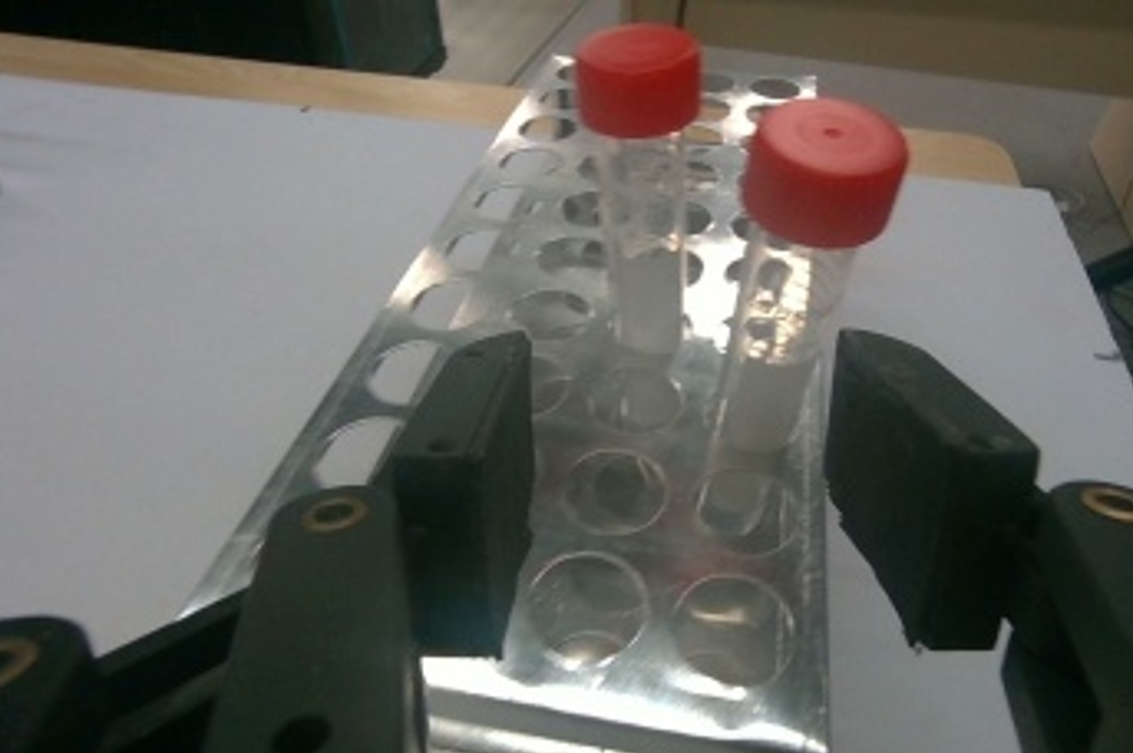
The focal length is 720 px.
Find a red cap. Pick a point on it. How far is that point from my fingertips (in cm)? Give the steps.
Where the fingertips would meet: at (687, 437), depth ≈ 11.2 cm
Red cap: at (639, 57), depth ≈ 11.3 cm
Ahead = object depth - fingertip depth = 11.3 - 11.2 = 0.1 cm
Right of the fingertips ≈ -0.7 cm
Down from the fingertips ≈ -6.0 cm
Distance = √(ahead² + right² + down²) = √(0.1² + (-0.7)² + (-6.0)²) = 6.0 cm
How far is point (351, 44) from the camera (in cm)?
153.1
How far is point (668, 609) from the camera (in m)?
0.114
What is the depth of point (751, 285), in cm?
11.1
